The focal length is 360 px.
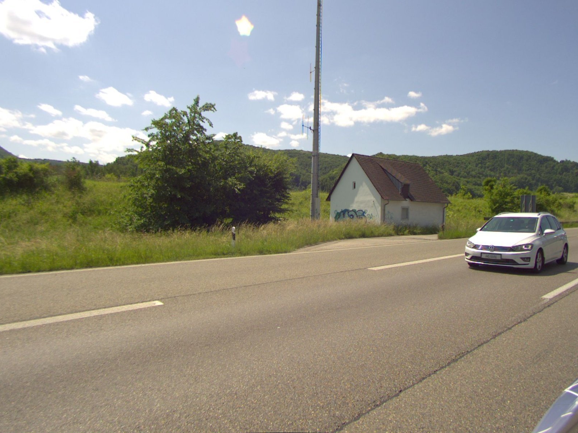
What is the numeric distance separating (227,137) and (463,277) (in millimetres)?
19449

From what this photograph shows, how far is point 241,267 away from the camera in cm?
993

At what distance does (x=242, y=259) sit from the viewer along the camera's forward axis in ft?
38.7

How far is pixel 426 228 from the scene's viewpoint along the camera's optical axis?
32.4 metres

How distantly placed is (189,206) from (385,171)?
66.7ft

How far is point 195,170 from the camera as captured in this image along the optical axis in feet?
77.2

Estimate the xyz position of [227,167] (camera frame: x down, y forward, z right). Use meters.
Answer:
(-3.08, 23.18, -3.97)

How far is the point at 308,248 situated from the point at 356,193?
1859 centimetres

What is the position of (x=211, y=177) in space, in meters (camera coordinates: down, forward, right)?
(-2.46, 23.66, -5.13)

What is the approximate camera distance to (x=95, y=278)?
8.06 meters

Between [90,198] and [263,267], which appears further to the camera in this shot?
[90,198]

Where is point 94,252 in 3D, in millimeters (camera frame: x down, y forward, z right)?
(1050, 10816, -5881)

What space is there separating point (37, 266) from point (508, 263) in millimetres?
12428

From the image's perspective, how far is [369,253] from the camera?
1353 centimetres

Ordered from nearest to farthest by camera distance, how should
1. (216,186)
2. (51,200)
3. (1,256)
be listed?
(1,256) < (216,186) < (51,200)

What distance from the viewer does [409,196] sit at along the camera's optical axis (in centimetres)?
3348

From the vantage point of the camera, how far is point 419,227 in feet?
103

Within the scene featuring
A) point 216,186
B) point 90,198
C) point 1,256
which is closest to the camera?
point 1,256

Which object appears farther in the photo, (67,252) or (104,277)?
(67,252)

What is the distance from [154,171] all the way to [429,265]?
50.7 ft

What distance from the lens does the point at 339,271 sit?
912 centimetres

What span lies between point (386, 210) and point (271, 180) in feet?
35.7

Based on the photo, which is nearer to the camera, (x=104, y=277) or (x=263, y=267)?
(x=104, y=277)
